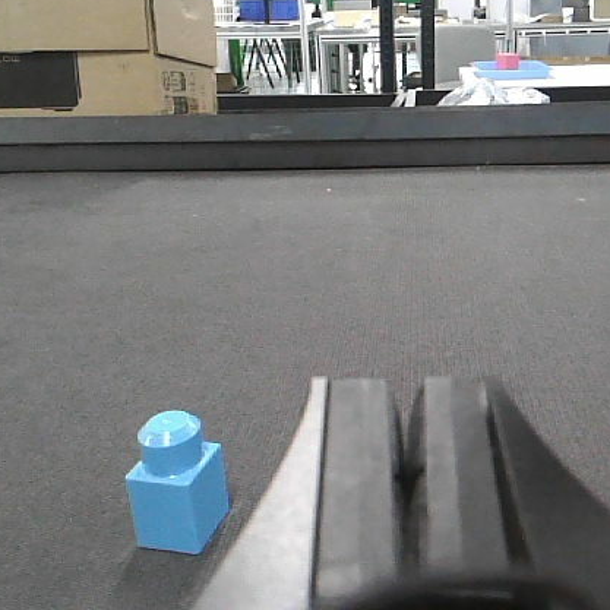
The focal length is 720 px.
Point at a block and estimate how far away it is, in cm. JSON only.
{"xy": [177, 486], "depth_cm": 31.8}
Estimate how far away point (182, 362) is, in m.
0.502
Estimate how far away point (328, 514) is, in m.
0.083
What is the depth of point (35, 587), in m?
0.311
